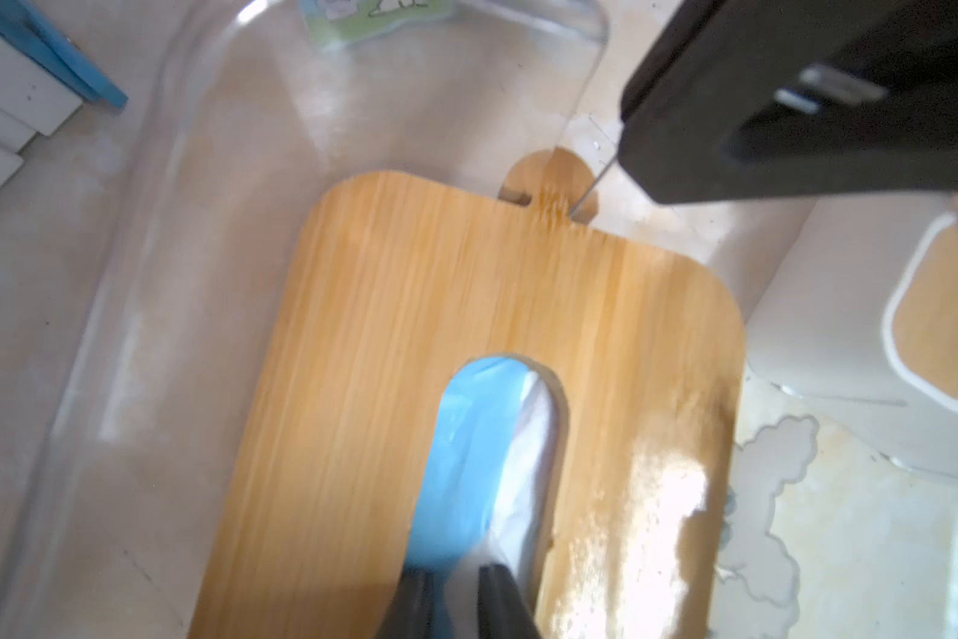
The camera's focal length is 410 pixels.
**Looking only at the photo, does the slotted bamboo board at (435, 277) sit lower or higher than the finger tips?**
higher

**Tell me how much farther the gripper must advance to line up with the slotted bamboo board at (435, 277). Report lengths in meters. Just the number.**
0.032

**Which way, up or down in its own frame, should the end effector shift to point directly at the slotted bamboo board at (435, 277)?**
up

